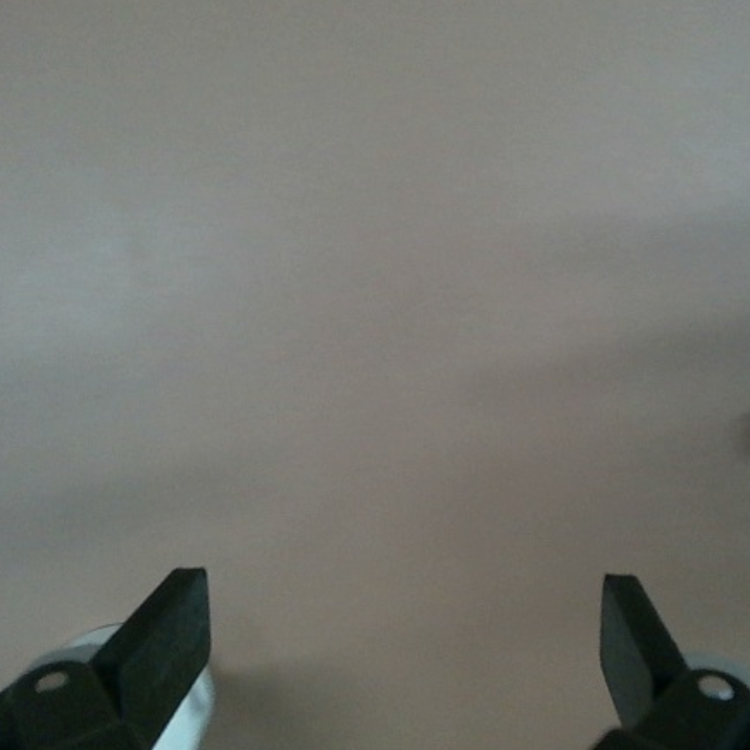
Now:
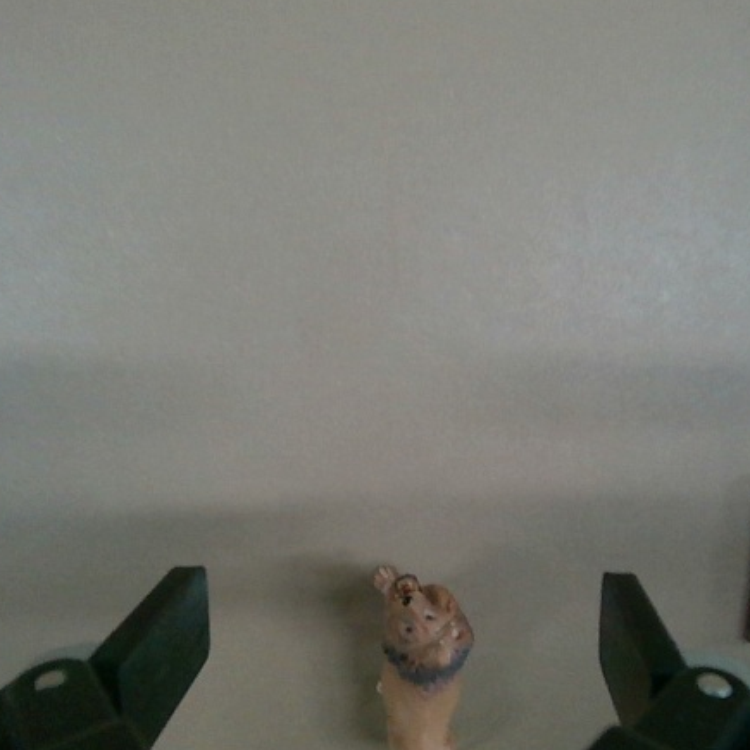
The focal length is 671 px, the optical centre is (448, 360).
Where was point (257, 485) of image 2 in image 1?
[722, 373]
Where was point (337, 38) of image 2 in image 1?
[735, 91]
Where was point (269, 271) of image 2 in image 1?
[714, 245]
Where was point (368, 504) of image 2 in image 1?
out of view
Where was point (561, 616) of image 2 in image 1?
out of view
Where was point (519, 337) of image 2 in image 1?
out of view
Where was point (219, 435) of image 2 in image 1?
[697, 348]
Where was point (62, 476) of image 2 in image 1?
[616, 388]
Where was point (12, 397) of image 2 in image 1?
[584, 348]
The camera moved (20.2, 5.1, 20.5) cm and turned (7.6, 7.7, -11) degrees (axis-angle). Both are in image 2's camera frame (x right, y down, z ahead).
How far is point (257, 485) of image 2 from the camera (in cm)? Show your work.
Match in image 1: (722, 373)
Lens distortion: small
Corrected for the turn = (722, 373) rotated by (-7.6, -7.7, 11) degrees = (610, 502)
Disparity in x = 610 - 257 = 353 px
Pixels from centre = 610 - 448 = 162 px
Depth = (focal length × move right - pixels from centre × move ahead) / disparity = (671 × 20.2 - 162 × 20.5) / 353 = (13554.2 - 3321) / 353 = 10233.2 / 353 = 29.0 cm
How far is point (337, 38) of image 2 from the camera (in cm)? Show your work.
Match in image 1: (735, 91)
Lens distortion: small
Corrected for the turn = (735, 91) rotated by (-7.6, -7.7, 11) degrees = (659, 245)
Disparity in x = 659 - 337 = 322 px
Pixels from centre = 659 - 448 = 211 px
Depth = (focal length × move right - pixels from centre × move ahead) / disparity = (671 × 20.2 - 211 × 20.5) / 322 = (13554.2 - 4325.5) / 322 = 9228.7 / 322 = 28.7 cm
